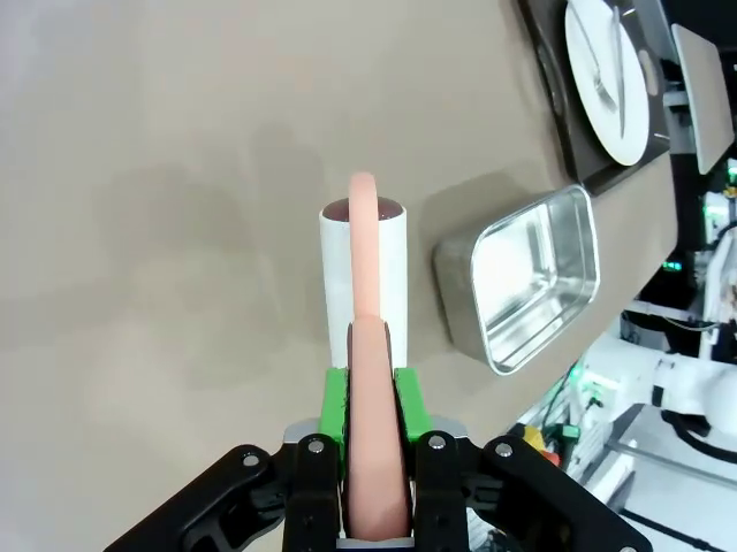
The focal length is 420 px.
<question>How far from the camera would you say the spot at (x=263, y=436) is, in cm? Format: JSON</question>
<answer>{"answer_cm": 28.0}</answer>
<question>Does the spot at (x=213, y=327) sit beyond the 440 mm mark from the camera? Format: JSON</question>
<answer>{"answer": false}</answer>
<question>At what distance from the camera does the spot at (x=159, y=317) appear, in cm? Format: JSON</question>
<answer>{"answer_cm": 23.5}</answer>
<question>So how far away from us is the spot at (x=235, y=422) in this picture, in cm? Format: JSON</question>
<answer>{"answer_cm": 26.8}</answer>
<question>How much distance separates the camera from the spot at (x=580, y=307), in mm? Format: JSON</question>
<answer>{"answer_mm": 387}</answer>
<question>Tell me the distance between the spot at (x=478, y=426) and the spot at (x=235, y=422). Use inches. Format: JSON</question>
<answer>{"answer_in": 9.9}</answer>
